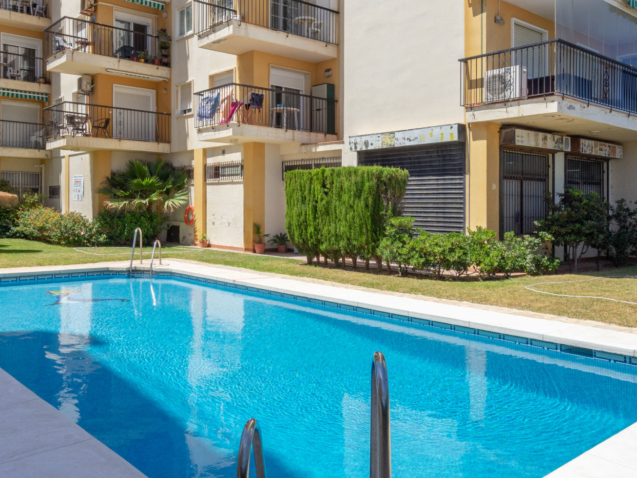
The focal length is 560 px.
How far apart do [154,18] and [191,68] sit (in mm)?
4015

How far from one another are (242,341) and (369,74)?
10308 millimetres

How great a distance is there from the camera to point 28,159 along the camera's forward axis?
2575 cm

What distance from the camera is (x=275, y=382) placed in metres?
6.69

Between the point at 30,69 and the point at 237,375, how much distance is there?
24.7 m

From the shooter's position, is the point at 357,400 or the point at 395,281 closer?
the point at 357,400

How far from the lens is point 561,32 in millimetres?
13865

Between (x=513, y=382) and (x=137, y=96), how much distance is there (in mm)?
20329

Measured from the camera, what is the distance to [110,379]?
6652 millimetres

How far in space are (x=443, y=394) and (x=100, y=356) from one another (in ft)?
14.8

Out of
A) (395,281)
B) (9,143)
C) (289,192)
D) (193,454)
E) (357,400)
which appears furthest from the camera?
(9,143)

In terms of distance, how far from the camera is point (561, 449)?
492 centimetres

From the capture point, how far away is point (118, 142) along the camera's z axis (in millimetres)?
20938

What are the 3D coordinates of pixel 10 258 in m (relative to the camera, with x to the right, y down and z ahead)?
(-8.82, 0.54, 15.74)

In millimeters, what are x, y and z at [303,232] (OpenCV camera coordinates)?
(-408, -194, 15177)

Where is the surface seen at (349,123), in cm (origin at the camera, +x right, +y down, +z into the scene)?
(93, -353, 1690)

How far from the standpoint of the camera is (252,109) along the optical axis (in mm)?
17757

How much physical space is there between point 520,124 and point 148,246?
13933 millimetres

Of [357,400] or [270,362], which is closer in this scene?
[357,400]

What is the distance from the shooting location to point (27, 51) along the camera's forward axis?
1013 inches

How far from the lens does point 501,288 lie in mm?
11375

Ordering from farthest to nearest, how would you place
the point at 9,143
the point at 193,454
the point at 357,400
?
the point at 9,143
the point at 357,400
the point at 193,454

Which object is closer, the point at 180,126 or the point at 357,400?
the point at 357,400
